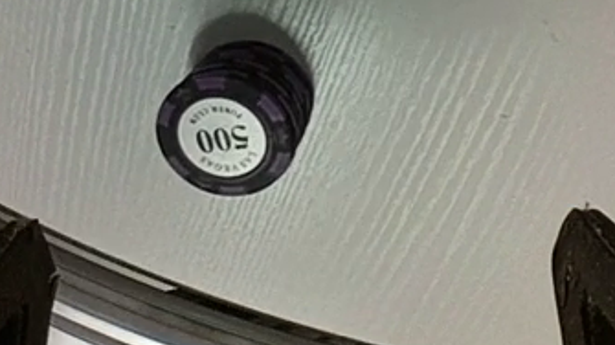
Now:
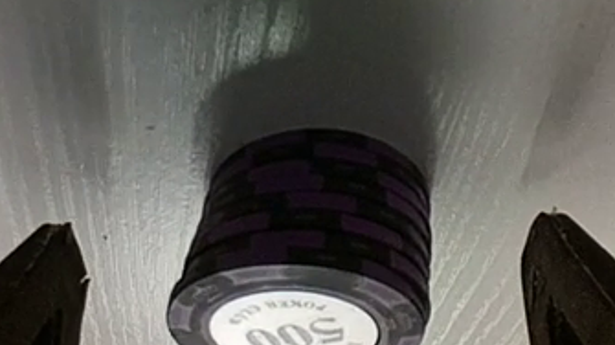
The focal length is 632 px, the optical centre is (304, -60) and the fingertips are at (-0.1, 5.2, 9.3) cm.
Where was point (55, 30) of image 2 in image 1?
out of view
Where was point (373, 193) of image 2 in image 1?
[278, 69]
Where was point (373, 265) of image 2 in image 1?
[269, 93]
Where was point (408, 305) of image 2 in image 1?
[284, 122]
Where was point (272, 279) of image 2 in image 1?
[218, 88]
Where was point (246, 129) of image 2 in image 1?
[223, 36]
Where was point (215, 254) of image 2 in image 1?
[193, 77]
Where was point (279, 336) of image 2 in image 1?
[214, 138]
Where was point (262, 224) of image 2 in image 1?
[220, 66]
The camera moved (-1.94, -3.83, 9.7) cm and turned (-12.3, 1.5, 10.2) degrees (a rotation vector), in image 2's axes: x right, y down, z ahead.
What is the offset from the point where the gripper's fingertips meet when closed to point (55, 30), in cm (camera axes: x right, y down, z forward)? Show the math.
Same point in image 1: out of view, so can't triangulate
Depth: about 9.2 cm
Right of the camera: about -3.9 cm
Down from the camera: about 1.4 cm
From the fingertips = (right, down, depth) - fingertips = (-3.9, 1.4, 9.2) - (-0.1, 5.2, 9.3) = (-3.8, -3.8, -0.1) cm
Between the fingers? no
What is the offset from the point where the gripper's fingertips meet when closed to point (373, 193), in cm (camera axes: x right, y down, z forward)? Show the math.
Same point in image 1: (278, 69)
Lens distortion: large, but it has little effect on this depth
Corrected for the turn = (278, 69) rotated by (12.3, -1.5, -10.2) degrees = (273, -64)
Parallax in y = -64 - 193 = -257 px
Pixels from centre = -64 - (-60) = -4 px
Depth = (focal length * move down - pixels from centre * move ahead) / parallax = (632 * (-3.83) - (-4) * 9.7) / (-257) = (-2420.56 - (-38.8)) / (-257) = -2381.76 / (-257) = 9.3 cm
Right of the camera: about 1.1 cm
Down from the camera: about 3.9 cm
From the fingertips = (right, down, depth) - fingertips = (1.1, 3.9, 9.3) - (-0.1, 5.2, 9.3) = (1.2, -1.3, 0.0) cm
Between the fingers? maybe
